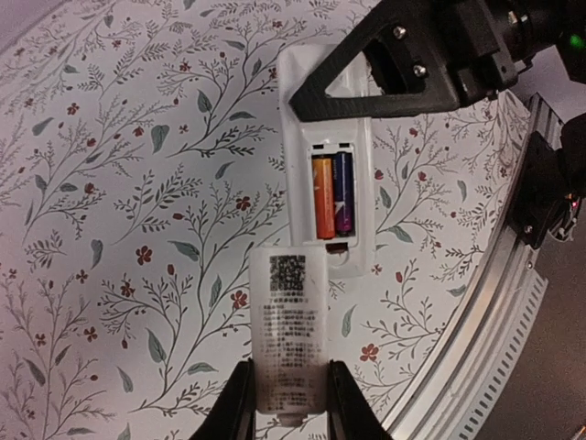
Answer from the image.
1. Give your best guess for how wide the loose white battery cover is. Use a full sentence.
Edge to edge, the loose white battery cover spans 0.023 m.
2. Looking at this photo, is the aluminium rail or the white remote control farther from where the picture was taken? Use a full sentence.
Looking at the aluminium rail and the white remote control, the one further back is the aluminium rail.
3. Distance, the loose white battery cover near [288, 321] to the white remote control near [295, 183]? Use a full sentence.
The distance separating the loose white battery cover and the white remote control is roughly 0.087 m.
